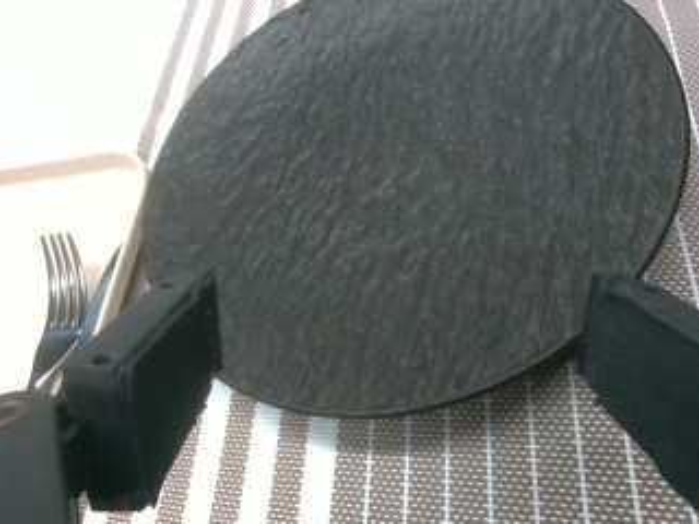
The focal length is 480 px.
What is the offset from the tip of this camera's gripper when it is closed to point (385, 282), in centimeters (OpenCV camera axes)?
(0.2, 0.1, 5.3)

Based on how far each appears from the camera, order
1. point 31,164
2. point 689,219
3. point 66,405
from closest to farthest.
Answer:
point 66,405 → point 689,219 → point 31,164

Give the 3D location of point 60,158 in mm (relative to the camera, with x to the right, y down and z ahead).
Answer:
(-164, -59, 269)

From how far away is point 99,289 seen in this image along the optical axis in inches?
8.48

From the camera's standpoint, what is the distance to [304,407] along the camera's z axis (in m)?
0.14

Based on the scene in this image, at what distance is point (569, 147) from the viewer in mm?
163

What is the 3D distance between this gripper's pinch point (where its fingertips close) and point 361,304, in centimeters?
5.2

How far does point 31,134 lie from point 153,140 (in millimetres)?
117

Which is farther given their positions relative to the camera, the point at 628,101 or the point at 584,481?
the point at 628,101

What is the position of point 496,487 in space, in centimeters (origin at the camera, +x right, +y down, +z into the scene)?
(4.3, 6.6, 13.7)

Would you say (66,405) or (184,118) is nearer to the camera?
(66,405)

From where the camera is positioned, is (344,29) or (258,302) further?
(344,29)

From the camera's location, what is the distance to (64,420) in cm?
6.5

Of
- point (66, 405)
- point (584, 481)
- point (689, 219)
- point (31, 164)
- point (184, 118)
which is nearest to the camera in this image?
point (66, 405)

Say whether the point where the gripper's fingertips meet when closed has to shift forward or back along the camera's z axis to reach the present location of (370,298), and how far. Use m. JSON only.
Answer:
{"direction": "forward", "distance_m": 0.052}

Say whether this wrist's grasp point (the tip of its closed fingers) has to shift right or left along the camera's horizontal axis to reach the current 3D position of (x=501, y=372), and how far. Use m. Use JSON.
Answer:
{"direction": "right", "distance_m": 0.031}

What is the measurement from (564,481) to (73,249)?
0.713 ft

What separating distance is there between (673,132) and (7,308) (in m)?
0.30

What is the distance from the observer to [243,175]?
0.683 feet

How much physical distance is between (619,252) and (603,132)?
48 millimetres

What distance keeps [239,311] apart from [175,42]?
21.7 centimetres

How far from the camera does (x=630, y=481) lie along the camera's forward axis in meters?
0.13

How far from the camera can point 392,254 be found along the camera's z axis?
171 millimetres

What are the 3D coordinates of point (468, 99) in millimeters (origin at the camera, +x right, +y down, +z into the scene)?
(48, -66, 190)

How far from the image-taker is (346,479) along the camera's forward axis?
5.97 inches

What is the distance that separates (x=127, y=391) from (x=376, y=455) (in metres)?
0.10

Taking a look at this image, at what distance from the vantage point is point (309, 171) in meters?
0.20
